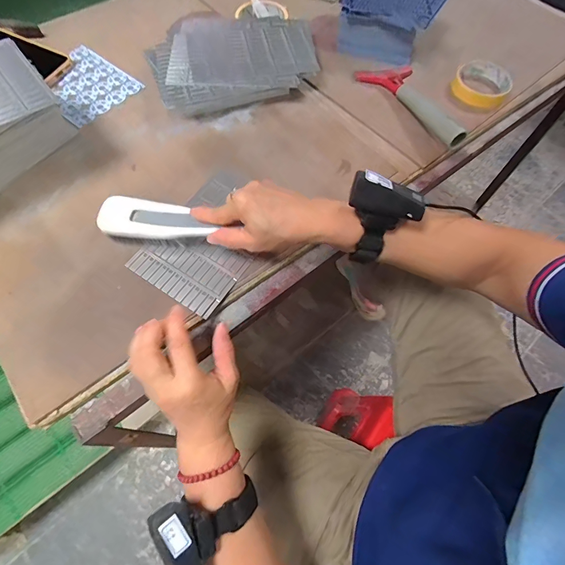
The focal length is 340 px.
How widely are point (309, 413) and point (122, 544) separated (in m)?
0.616

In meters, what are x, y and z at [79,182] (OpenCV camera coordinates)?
(-0.273, -0.134, 0.455)

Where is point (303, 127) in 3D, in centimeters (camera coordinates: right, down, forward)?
(3.1, -23.3, 50.7)

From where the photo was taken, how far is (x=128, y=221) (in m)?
0.391

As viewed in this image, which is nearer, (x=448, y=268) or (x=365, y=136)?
(x=448, y=268)

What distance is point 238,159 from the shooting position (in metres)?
0.474

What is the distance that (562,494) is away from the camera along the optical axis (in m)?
0.086

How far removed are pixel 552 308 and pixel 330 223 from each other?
0.204 metres

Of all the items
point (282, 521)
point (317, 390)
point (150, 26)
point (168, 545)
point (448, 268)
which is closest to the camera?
point (168, 545)

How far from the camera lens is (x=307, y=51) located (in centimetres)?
53.2

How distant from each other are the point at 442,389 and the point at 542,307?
8.82 inches

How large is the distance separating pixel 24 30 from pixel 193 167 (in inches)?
16.82

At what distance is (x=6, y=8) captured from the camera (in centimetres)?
80.6

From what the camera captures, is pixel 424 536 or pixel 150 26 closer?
pixel 424 536

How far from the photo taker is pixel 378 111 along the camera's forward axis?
1.744 ft

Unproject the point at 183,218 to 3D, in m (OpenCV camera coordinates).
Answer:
(-0.113, -0.073, 0.389)

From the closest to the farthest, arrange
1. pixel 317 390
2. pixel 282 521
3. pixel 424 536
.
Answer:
pixel 424 536
pixel 282 521
pixel 317 390

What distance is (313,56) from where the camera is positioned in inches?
20.96

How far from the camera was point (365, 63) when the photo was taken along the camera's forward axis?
582mm

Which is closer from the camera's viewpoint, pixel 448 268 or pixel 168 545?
pixel 168 545

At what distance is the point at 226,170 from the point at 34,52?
0.390m

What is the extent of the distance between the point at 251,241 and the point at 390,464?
0.332m

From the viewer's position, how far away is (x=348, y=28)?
1.853 ft
